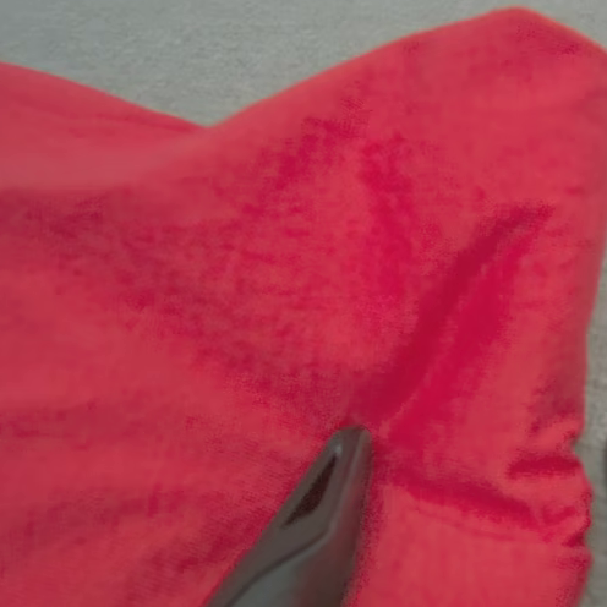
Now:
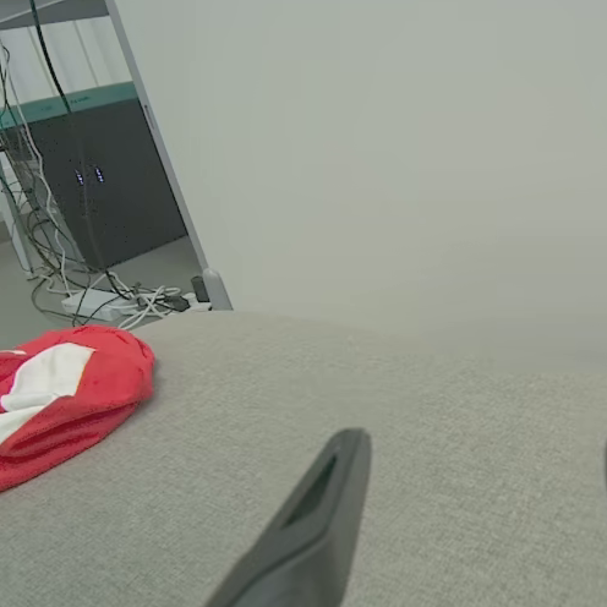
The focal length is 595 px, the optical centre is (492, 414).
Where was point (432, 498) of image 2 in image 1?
[31, 63]
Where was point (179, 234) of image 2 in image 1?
out of view
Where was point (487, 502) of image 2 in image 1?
[104, 56]
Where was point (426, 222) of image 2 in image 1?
out of view
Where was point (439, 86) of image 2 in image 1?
out of view
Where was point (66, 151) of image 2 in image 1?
out of view
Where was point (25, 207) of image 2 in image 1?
out of view
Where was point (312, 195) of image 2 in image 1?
out of view
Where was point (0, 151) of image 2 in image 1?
out of view
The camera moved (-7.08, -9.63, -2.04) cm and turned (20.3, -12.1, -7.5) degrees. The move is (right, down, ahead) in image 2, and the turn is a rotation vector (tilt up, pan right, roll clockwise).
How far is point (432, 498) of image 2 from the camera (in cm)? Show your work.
Same point in image 1: (31, 63)
Lens distortion: too large to triangulate
Estimated depth ≈ 28.0 cm
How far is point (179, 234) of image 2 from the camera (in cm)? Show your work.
Same point in image 1: out of view, so can't triangulate
Estimated depth ≈ 203.0 cm
